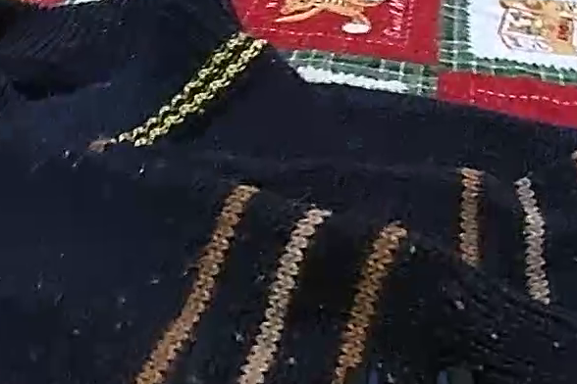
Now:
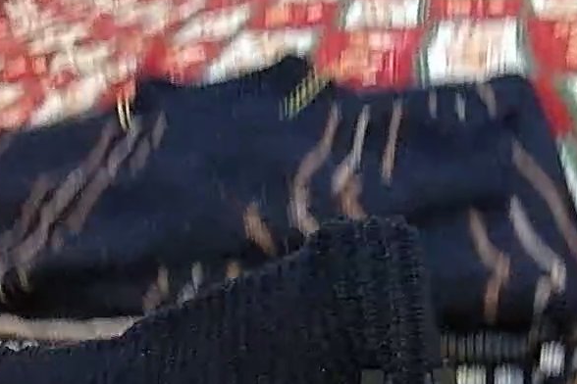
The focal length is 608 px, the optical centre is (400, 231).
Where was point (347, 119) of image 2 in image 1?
[262, 195]
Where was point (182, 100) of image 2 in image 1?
[4, 49]
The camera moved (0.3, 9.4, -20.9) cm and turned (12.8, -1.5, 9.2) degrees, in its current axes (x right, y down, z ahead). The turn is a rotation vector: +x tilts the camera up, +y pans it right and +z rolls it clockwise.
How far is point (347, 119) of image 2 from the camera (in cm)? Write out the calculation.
Same point in image 1: (262, 195)
Lens distortion: small
Corrected for the turn = (262, 195) rotated by (-12.8, 1.5, -9.2) degrees = (284, 353)
Disparity in y = 353 - 119 = 234 px
Pixels from centre = 353 - 231 = 122 px
Depth = (focal length * move down - pixels from centre * move ahead) / disparity = (608 * 9.4 - 122 * (-20.9)) / 234 = (5715.2 - (-2549.8)) / 234 = 8265 / 234 = 35.3 cm
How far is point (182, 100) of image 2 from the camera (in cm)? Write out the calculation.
Same point in image 1: (4, 49)
Lens distortion: too large to triangulate
Depth: about 41.4 cm
